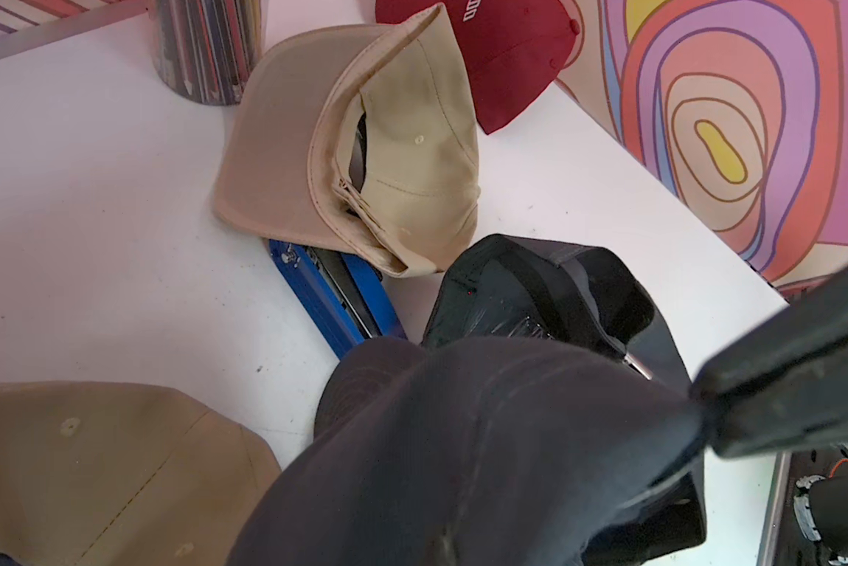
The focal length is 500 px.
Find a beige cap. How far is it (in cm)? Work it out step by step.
Pixel: (380, 72)
Edge pixels: (246, 89), (477, 158)
Span in pixels = √((477 − 246)² + (158 − 89)²) = 241 px
Actual span ≈ 20.1 cm
Distance from the camera = focal length × actual span / span in pixels = 500 × 20.1 / 241 = 41.7 cm
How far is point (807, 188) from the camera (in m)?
0.603
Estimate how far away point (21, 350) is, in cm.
29.4
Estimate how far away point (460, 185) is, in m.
0.442
